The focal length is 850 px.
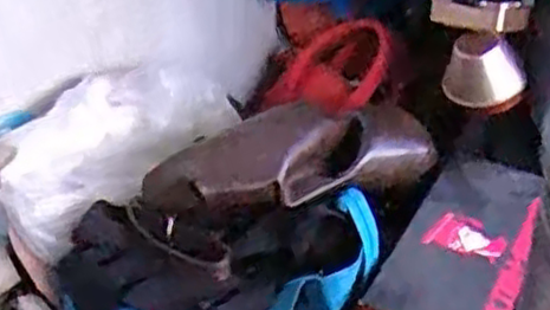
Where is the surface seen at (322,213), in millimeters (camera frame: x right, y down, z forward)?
(34, 43, 617)

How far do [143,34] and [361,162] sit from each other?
0.950 feet

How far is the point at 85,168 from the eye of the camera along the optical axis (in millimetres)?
683

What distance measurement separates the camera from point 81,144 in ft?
2.250

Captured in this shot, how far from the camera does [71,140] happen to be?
0.682 meters

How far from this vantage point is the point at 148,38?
0.815 m

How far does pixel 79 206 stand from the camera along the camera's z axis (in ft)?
2.193

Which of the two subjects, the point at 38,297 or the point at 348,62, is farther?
the point at 348,62

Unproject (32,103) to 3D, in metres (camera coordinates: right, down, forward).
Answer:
(-0.205, -0.043, 0.724)

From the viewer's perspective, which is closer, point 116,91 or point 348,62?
point 116,91

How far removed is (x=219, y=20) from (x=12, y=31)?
0.226 meters

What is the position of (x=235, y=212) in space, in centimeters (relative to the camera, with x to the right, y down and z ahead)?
(-2.8, 4.1, 61.5)

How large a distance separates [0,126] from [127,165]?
4.34 inches

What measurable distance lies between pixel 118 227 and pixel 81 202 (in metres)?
0.055

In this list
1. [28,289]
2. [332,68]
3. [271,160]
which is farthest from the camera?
[332,68]

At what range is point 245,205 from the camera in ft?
2.008

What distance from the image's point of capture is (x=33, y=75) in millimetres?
734

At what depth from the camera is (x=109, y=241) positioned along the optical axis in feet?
2.082

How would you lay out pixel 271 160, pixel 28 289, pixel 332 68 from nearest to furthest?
pixel 271 160 < pixel 28 289 < pixel 332 68

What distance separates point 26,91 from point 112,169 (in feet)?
0.359

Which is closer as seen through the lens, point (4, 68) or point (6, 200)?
point (6, 200)

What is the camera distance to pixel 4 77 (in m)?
0.709

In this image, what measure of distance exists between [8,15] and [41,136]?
11.4cm
